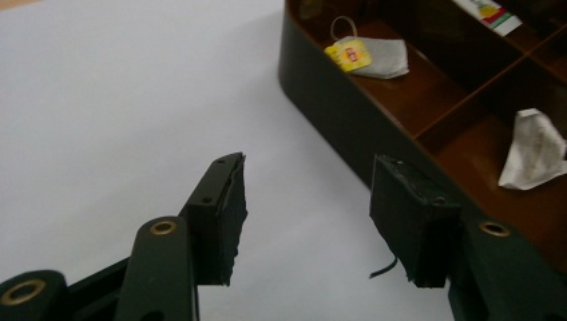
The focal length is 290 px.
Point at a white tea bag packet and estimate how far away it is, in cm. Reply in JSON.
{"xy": [536, 163], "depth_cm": 18.5}
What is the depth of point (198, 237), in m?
0.071
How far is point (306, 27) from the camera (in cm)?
22.6
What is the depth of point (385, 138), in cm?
14.9
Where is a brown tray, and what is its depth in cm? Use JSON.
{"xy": [455, 76], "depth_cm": 23.2}
